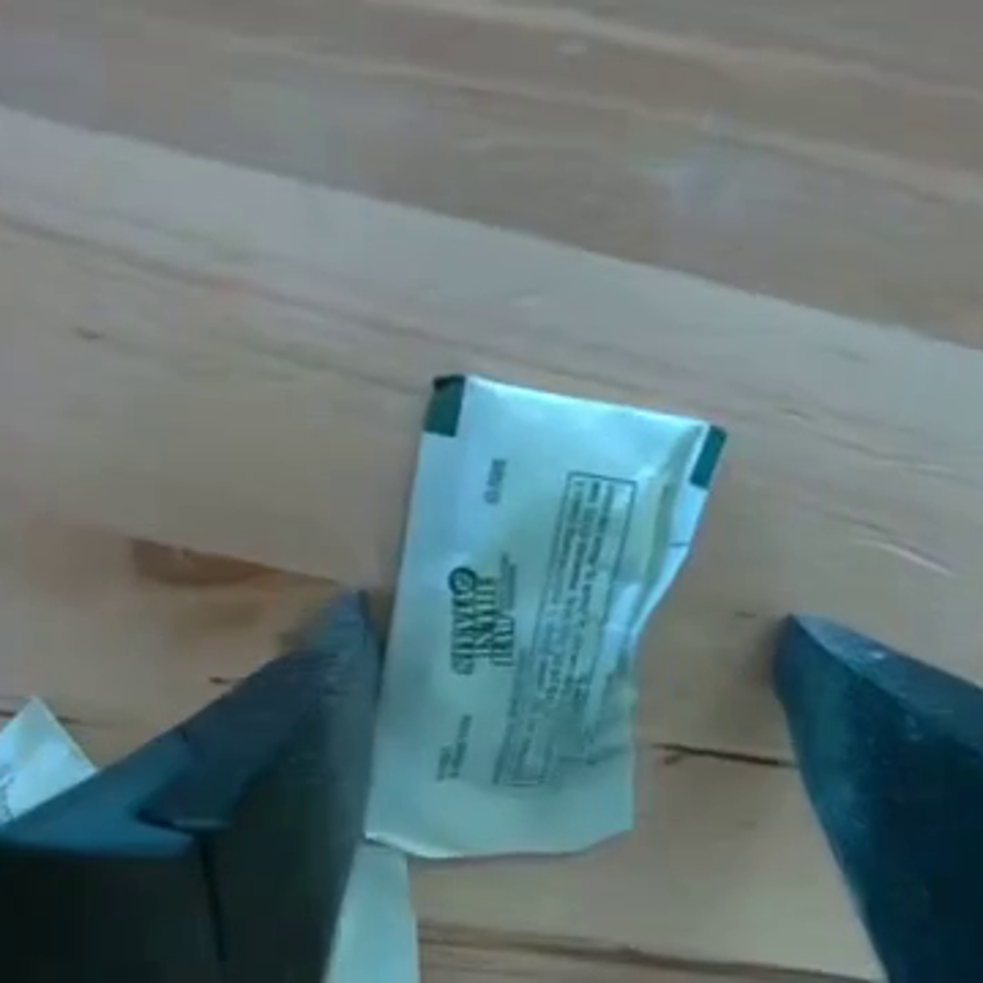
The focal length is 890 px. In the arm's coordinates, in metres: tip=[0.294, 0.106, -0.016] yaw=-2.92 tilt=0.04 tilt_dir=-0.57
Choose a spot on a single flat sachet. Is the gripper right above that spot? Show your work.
Single flat sachet: at (536, 585)
Where the gripper would land: (592, 645)
Error right in the image ≈ -0.007 m
Error up in the image ≈ 0.011 m
Image right, in the arm's axes = (cos(yaw), sin(yaw)) = (cos(-2.92), sin(-2.92)) = (-0.976, -0.220)
Image up, in the arm's axes = (-sin(yaw), cos(yaw)) = (0.220, -0.976)
Move = error right · image right + error up · image up = -0.007 · (-0.976, -0.220) + 0.011 · (0.220, -0.976) = (0.009, -0.009) m
Target = tip + move = (0.294, 0.106) + (0.009, -0.009) = (0.303, 0.097) m
Distance to move = √(0.009² + (-0.009)²) = 0.013 m
Lined up (within 0.02 m)? 0.013 < 0.02, so yes
